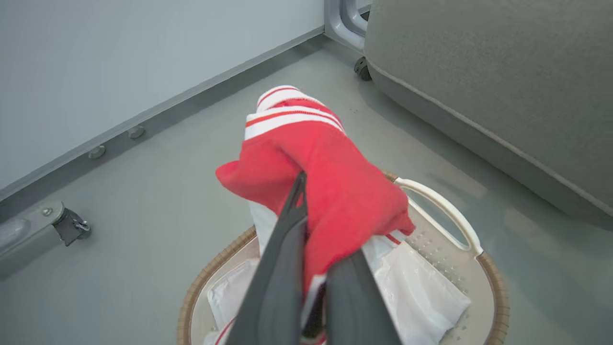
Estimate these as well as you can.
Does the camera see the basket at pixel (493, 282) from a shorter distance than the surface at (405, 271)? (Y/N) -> Y.
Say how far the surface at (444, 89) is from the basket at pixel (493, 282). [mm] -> About 302mm.
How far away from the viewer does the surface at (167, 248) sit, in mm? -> About 424mm.
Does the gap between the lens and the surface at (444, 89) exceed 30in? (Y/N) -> N.
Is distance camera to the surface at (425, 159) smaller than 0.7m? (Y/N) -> Y.
